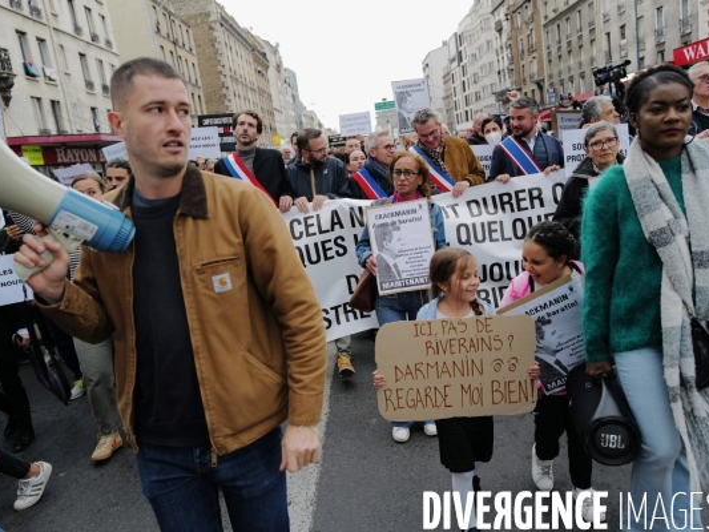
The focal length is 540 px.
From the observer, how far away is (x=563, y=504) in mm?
2818

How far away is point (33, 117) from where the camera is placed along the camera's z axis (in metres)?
27.2

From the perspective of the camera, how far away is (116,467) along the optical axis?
3.85m

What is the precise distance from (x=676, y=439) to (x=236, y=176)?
4393 millimetres

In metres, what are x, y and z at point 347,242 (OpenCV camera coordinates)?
(-0.06, -0.22, 5.22)

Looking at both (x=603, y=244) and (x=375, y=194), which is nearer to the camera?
(x=603, y=244)

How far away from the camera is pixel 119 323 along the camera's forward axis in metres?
1.77

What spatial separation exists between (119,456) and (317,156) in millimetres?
3240

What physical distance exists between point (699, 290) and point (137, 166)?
1.98 m

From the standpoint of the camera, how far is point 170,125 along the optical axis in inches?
62.7

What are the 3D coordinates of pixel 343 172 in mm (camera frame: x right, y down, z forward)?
(-111, -993, 5763)

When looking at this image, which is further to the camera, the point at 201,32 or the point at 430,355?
the point at 201,32

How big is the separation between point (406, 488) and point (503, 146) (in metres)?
3.56

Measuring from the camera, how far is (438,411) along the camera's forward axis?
2.67m

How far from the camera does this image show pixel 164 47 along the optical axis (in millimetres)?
46443

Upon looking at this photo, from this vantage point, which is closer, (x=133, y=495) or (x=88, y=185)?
(x=133, y=495)

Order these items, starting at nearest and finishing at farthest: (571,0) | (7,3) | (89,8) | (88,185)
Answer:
(88,185), (7,3), (89,8), (571,0)

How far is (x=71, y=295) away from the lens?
1644mm

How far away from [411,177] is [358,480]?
213 cm

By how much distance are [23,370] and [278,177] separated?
395cm

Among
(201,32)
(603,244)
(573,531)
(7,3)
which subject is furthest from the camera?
(201,32)

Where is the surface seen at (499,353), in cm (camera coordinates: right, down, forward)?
(71, 43, 264)

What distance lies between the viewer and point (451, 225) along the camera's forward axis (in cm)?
505
